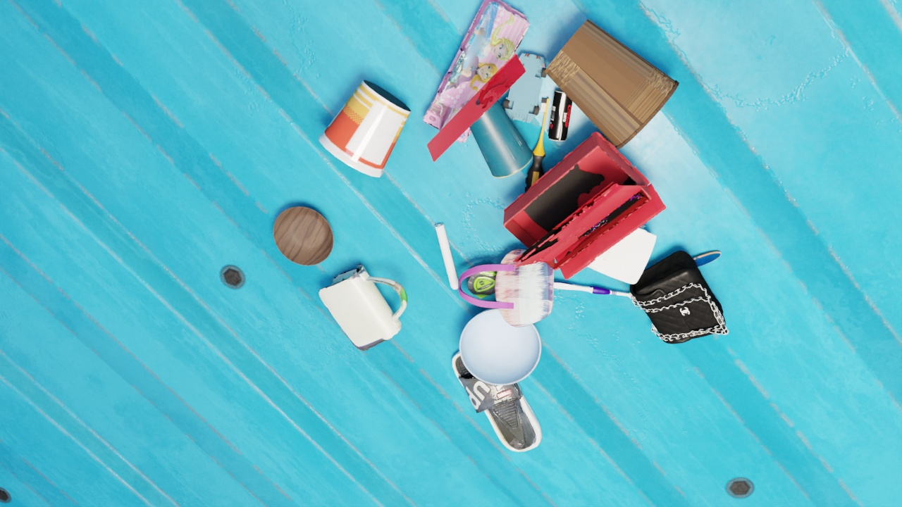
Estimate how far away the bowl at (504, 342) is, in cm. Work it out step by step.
Endpoints: (458, 347), (541, 347)
Real span ≈ 15.7 cm
Apparent span = 541 - 458 = 83 px
Focal length ≈ 650 px
Distance from the camera = focal length × real span / apparent span = 650 × 15.7 / 83 = 123.0 cm
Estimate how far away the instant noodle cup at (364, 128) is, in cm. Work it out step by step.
Endpoints: (391, 94), (345, 164)
Real span ≈ 14.1 cm
Apparent span = √((391 - 345)² + (164 - 94)²) = 84 px
Distance from the camera = focal length × real span / apparent span = 650 × 14.1 / 84 = 109.1 cm
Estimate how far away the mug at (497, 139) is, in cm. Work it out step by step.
Endpoints: (481, 115), (517, 172)
Real span ≈ 11.2 cm
Apparent span = √((517 - 481)² + (172 - 115)²) = 67 px
Distance from the camera = focal length × real span / apparent span = 650 × 11.2 / 67 = 108.7 cm
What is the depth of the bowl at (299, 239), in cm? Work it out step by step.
Endpoints: (272, 235), (333, 235)
Real span ≈ 11.6 cm
Apparent span = 333 - 272 = 61 px
Distance from the camera = focal length × real span / apparent span = 650 × 11.6 / 61 = 123.6 cm
